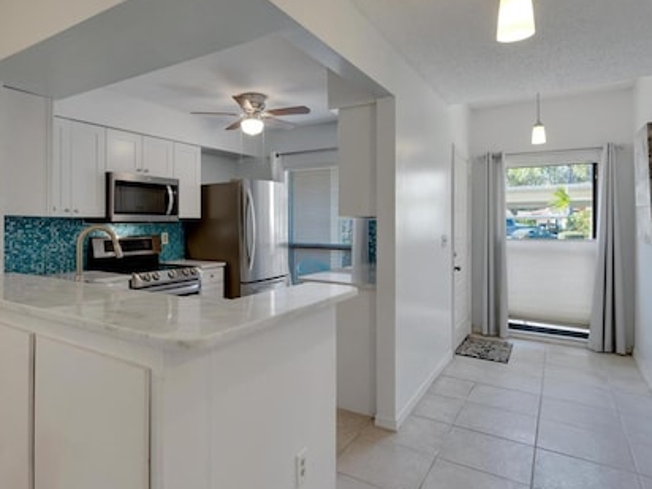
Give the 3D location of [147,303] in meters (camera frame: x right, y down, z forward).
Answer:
(-0.65, 0.21, 1.46)

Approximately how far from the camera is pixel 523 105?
5103 millimetres

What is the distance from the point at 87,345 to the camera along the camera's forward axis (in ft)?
4.05

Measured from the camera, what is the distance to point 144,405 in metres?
1.12

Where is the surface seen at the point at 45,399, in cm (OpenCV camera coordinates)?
(-96, 53, 133)

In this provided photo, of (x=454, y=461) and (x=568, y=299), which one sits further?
(x=568, y=299)

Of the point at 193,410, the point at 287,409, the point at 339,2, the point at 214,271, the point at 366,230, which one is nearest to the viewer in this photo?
the point at 193,410

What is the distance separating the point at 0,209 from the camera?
213 centimetres

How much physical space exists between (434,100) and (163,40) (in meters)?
2.57

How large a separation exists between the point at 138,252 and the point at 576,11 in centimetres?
388

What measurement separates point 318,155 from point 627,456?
12.9ft

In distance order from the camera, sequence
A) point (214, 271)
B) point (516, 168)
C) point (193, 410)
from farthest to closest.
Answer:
point (516, 168), point (214, 271), point (193, 410)

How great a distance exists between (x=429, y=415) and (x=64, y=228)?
333cm

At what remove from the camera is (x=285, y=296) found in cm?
170

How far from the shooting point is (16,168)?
244cm

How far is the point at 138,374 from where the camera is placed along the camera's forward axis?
113 centimetres

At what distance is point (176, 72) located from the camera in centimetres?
315

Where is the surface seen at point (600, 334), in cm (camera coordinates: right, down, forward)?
(273, 90, 480)

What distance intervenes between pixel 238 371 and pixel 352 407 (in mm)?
1977

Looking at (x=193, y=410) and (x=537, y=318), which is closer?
(x=193, y=410)

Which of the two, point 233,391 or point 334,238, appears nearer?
point 233,391

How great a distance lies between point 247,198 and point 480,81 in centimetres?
244

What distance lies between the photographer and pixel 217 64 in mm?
3042
